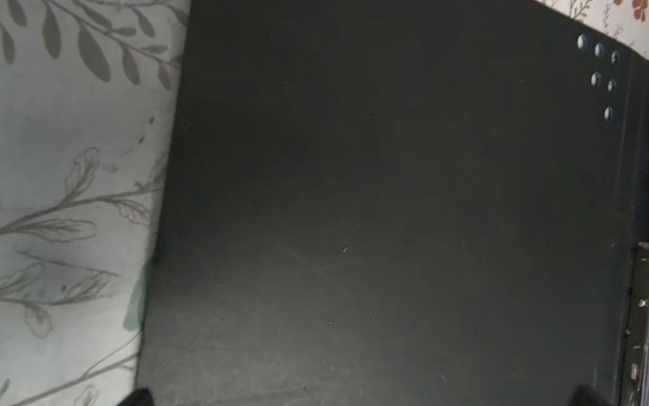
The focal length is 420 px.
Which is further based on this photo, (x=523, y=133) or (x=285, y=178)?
(x=523, y=133)

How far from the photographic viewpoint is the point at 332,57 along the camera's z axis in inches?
5.91

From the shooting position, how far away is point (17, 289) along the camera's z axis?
4.77 inches

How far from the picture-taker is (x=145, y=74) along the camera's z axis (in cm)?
12.8

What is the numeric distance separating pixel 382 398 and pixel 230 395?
6.2cm

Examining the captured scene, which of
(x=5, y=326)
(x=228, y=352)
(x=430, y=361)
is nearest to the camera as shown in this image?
(x=5, y=326)

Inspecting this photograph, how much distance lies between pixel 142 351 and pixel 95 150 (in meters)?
0.058

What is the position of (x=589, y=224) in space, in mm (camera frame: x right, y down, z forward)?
(147, 11, 220)

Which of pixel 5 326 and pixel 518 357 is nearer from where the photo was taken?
pixel 5 326

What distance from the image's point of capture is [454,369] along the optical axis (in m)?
0.187

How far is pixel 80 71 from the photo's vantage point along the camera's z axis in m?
0.121

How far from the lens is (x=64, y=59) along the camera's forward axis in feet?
0.392

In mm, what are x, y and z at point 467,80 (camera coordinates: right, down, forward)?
(64, -51, 177)

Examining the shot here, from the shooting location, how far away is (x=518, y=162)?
0.193 metres

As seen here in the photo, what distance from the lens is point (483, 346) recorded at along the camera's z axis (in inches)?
7.61

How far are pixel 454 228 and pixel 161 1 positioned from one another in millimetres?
137

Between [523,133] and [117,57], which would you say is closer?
[117,57]

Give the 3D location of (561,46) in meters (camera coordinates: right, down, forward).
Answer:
(0.122, -0.075, 0.200)

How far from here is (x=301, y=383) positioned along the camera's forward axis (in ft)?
0.516

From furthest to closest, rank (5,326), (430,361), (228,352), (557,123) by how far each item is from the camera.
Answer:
(557,123)
(430,361)
(228,352)
(5,326)

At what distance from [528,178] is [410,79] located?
8.1cm

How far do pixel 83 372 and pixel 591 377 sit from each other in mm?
247

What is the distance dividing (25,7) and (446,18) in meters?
0.144
